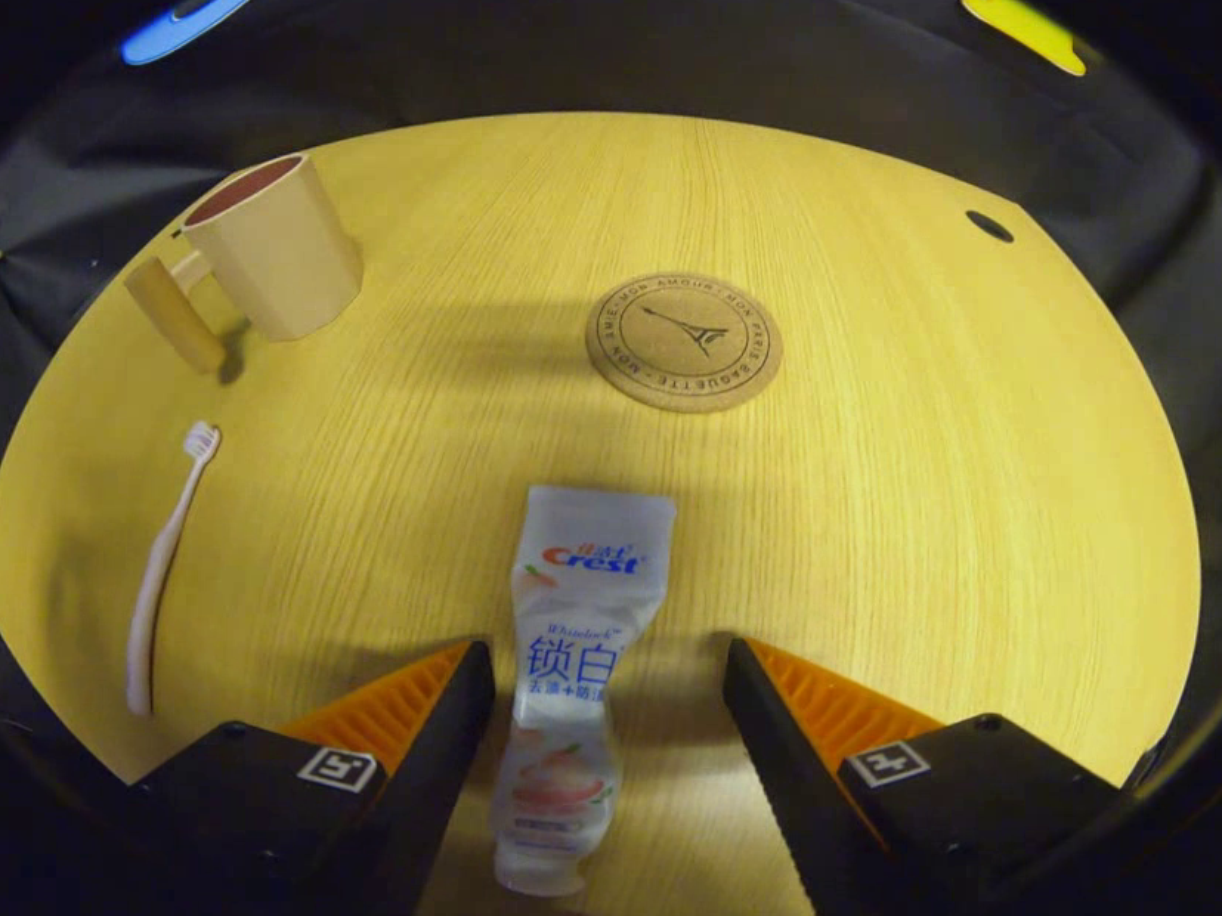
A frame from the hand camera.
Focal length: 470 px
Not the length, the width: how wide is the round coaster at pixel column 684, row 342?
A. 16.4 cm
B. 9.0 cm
B
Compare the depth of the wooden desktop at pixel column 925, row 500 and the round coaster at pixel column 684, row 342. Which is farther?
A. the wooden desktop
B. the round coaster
B
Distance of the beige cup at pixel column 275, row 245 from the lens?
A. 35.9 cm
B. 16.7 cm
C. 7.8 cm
B
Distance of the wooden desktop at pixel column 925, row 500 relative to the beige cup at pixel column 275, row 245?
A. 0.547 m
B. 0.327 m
B
